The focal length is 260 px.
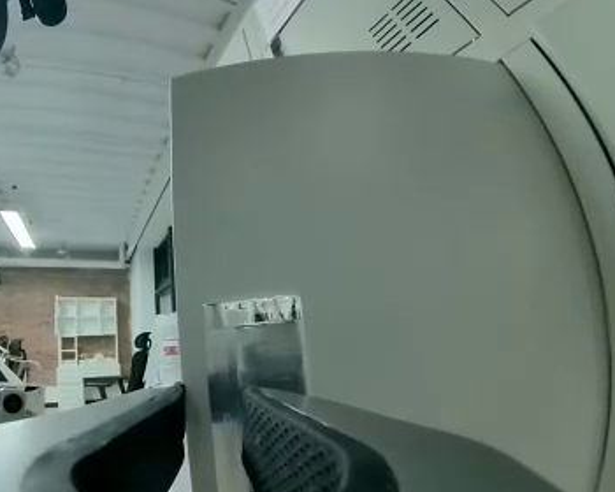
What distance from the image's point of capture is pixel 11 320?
248.4 cm

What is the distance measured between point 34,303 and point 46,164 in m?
2.929

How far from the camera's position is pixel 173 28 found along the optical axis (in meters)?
1.226

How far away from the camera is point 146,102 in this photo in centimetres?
164.7

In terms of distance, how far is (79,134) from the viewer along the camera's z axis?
161.2 centimetres

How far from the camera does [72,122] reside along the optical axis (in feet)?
4.835

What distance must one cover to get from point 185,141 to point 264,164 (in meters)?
0.043

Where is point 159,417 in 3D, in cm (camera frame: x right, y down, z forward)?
(-4.7, 6.0, 7.1)

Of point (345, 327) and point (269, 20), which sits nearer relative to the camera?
point (345, 327)

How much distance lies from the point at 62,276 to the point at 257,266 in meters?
5.206

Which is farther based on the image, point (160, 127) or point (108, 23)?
point (160, 127)

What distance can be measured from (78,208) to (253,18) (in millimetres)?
3486

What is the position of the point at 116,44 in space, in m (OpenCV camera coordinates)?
(-1.042, -1.289, 1.137)

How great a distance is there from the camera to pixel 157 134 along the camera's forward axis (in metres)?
1.994

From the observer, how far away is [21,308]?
2654mm

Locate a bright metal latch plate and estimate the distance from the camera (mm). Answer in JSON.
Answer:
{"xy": [232, 397], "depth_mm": 101}

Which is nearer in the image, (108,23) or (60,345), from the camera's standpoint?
(108,23)

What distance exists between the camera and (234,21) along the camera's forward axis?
1278 mm
